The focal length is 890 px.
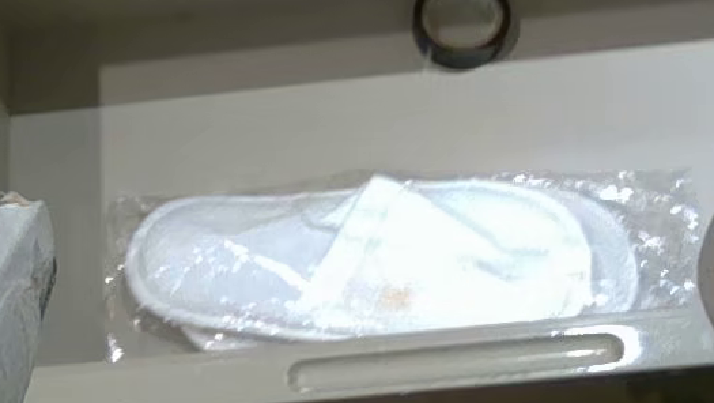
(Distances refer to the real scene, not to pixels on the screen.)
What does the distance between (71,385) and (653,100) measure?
40.0 centimetres

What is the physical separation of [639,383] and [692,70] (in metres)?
0.279

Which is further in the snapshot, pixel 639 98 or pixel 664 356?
pixel 639 98

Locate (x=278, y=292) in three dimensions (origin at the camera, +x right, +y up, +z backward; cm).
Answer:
(-4.6, -5.1, -49.4)

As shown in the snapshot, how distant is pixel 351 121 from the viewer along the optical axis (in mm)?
585

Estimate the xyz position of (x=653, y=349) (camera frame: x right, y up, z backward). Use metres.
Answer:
(0.110, -0.056, -0.334)

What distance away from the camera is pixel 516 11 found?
1.986ft

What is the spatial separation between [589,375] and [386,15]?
33.7 centimetres

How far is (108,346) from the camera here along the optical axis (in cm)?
53.1

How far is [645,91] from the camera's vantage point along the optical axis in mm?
570

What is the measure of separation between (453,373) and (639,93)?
303 millimetres

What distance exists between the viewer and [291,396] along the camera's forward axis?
328 mm

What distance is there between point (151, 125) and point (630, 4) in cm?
32.2

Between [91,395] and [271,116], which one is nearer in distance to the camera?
[91,395]

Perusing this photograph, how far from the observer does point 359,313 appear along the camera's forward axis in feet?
1.607

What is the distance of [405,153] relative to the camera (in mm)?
572

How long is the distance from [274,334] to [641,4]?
0.320 meters

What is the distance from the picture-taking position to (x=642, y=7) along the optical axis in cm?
59.4

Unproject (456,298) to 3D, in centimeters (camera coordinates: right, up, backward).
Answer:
(5.3, -5.4, -49.0)

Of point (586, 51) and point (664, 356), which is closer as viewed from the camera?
point (664, 356)

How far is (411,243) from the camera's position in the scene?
0.500 metres
